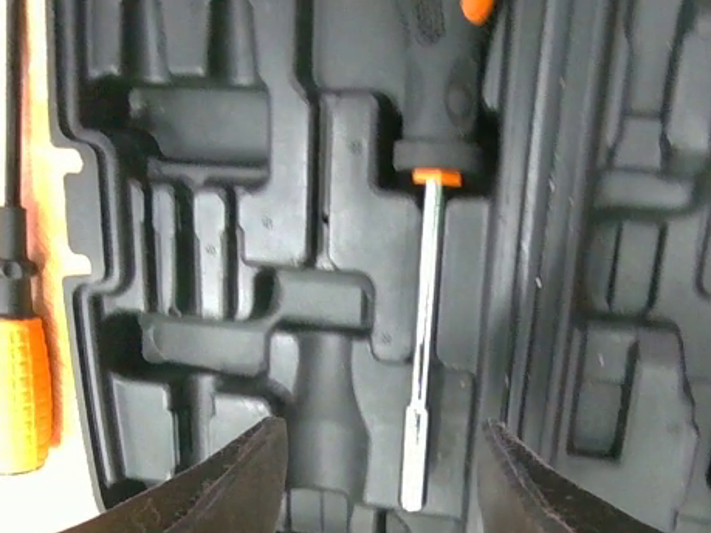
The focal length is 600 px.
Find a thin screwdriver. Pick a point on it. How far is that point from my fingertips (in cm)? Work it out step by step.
Where the fingertips would meet: pixel (380, 435), depth: about 14.9 cm
Thin screwdriver: pixel (13, 327), depth: about 23.6 cm
Ahead = object depth - fingertip depth = 23.6 - 14.9 = 8.7 cm
Right of the fingertips: about -14.9 cm
Down from the fingertips: about -3.1 cm
Straight-line distance = sqrt(ahead^2 + right^2 + down^2) = sqrt(8.7^2 + (-14.9)^2 + (-3.1)^2) = 17.5 cm
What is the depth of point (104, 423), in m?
0.22
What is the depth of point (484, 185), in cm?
17.9
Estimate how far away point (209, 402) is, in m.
0.22
